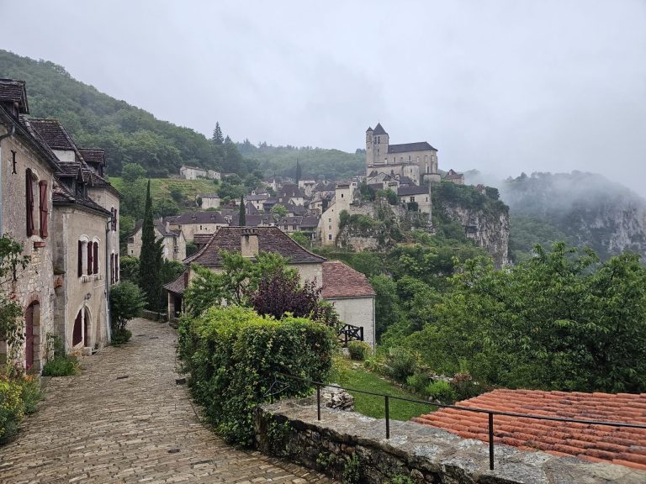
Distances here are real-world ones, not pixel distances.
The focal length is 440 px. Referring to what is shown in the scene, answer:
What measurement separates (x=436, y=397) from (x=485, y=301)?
12.7 feet

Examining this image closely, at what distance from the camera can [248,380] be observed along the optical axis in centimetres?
790

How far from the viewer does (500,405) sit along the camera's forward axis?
7.37 m

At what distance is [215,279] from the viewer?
17172 mm

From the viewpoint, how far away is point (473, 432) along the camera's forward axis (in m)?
5.75

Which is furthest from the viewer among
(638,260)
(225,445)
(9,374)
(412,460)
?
(638,260)

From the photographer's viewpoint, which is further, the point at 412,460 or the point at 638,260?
the point at 638,260

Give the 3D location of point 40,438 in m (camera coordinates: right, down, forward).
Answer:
(-5.35, 3.73, 8.42)

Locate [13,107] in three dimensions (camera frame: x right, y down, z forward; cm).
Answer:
(-845, -367, 1214)

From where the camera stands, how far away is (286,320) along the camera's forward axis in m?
8.27

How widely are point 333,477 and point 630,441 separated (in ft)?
11.6

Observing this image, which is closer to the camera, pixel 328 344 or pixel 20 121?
pixel 328 344

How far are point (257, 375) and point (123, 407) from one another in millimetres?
4733

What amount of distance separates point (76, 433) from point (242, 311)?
4.10 m

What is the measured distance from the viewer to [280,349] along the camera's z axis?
792cm

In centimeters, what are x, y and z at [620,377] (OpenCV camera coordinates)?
(754, 344, 1126)

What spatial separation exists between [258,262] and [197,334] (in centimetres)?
727

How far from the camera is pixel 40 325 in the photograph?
44.5 feet

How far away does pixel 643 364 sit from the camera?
1129cm

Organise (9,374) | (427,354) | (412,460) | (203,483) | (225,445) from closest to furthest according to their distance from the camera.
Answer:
(412,460) → (203,483) → (225,445) → (9,374) → (427,354)

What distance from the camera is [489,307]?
1520 cm

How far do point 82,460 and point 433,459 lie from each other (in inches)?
220

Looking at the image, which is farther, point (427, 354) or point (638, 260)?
point (427, 354)
